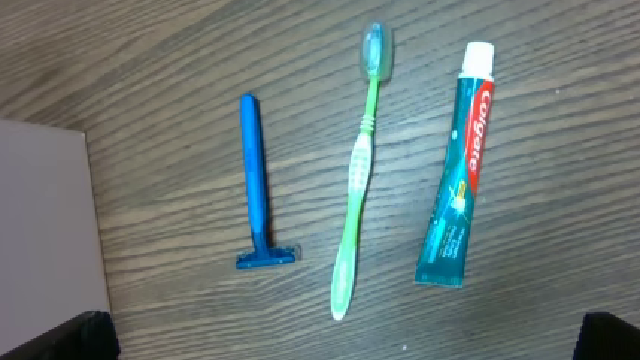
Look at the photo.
Seen from the camera, point (x=406, y=114) lies at a depth of 12.1 in.
The distance between the lens and point (x=584, y=260) is 11.0 in.
Point (x=428, y=235) is at a depth of 11.3 in.
